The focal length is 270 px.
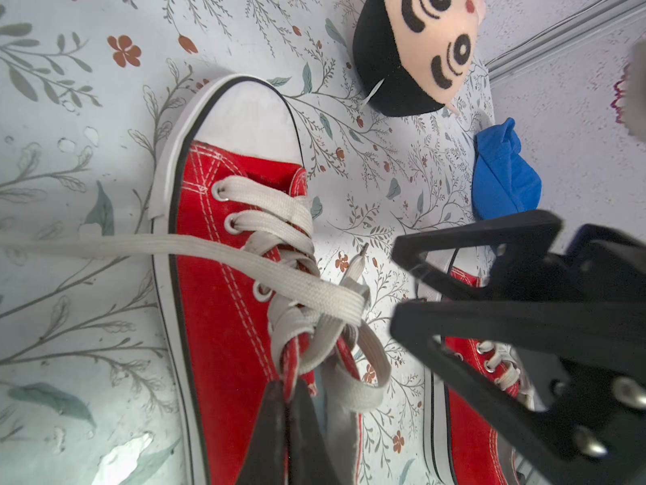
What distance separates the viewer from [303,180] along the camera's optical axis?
17.0cm

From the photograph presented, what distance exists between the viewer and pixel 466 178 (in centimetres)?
43.9

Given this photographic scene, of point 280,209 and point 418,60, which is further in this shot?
point 418,60

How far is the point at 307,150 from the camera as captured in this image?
21.0 centimetres

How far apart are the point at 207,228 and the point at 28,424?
0.315ft

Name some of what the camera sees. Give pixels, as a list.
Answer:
- laces [285, 226]

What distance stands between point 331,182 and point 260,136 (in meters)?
0.07

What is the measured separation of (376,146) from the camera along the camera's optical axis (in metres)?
0.28

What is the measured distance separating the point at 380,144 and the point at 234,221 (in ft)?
0.66

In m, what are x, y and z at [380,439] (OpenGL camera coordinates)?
(0.045, -0.150, -0.228)

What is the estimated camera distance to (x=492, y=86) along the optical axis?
0.74m

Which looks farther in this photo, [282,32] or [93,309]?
[282,32]

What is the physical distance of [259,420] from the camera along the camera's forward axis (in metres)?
0.07

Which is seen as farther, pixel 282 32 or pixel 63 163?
pixel 282 32

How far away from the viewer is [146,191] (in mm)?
126

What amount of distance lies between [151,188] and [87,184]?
0.03 m

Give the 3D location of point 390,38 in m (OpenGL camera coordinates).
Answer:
(0.054, 0.159, -0.231)

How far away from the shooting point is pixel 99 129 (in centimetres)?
11.6
